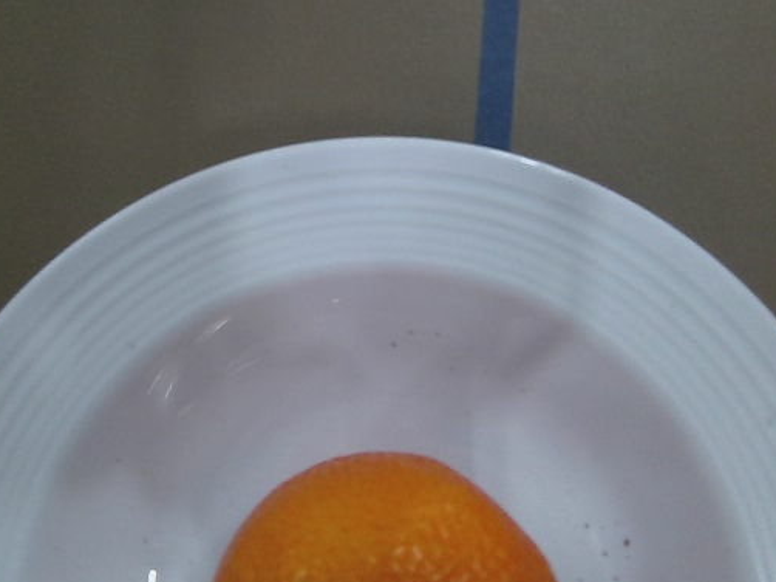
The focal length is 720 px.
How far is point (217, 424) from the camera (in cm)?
17.8
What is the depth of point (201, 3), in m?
0.20
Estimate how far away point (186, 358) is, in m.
0.17
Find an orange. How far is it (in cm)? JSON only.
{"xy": [387, 542], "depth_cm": 13.2}
